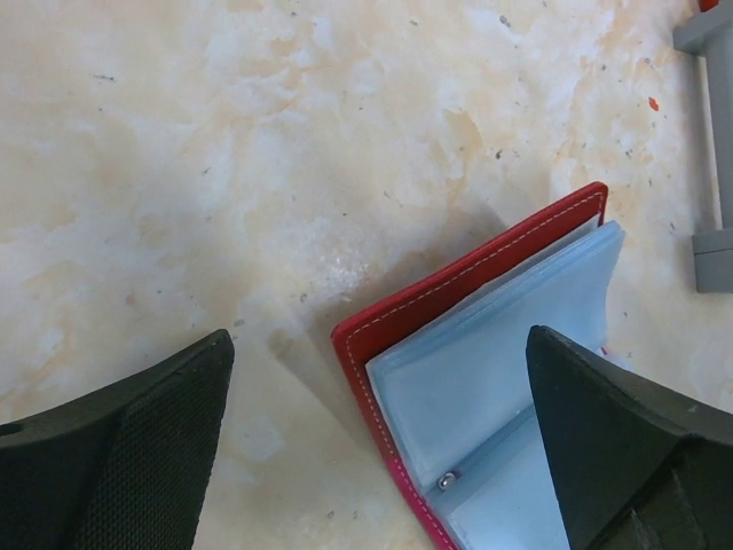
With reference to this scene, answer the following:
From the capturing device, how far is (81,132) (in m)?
0.15

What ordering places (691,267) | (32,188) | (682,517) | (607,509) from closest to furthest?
(682,517) < (607,509) < (32,188) < (691,267)

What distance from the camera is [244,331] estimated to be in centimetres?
15.8

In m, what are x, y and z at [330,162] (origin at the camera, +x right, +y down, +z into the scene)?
(-0.013, -0.040, 0.174)

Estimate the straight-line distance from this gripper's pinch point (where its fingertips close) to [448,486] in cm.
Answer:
5.3

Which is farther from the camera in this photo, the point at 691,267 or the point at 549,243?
the point at 691,267

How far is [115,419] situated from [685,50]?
0.29 m

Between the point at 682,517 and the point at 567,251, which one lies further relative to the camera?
the point at 567,251

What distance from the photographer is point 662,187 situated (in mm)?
230

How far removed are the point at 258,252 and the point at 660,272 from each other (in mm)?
182

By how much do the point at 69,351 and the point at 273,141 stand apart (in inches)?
3.50

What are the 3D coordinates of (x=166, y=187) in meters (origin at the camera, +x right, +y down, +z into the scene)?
(-0.062, -0.027, 0.155)

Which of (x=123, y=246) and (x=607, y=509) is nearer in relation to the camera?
(x=607, y=509)

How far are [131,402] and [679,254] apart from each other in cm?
24.0

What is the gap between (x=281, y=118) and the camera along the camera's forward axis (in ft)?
0.56

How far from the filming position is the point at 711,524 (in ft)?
0.21

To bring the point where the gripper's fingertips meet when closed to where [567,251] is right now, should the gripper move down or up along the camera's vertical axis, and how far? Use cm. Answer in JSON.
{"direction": "up", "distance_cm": 2.7}

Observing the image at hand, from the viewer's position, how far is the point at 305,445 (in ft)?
0.53

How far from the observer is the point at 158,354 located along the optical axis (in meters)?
0.15

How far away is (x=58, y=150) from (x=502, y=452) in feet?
0.54

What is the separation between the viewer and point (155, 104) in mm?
156

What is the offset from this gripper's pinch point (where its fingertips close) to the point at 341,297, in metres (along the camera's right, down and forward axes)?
(-0.013, -0.012, 0.021)

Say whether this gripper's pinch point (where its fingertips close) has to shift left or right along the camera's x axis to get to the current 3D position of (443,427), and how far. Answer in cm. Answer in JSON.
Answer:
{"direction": "right", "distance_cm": 1.8}

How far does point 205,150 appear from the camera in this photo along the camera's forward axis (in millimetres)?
160

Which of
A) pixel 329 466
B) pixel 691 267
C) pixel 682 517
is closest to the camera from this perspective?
pixel 682 517

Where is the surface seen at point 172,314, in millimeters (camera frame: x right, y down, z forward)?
(-59, 12, 152)

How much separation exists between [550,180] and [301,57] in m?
0.11
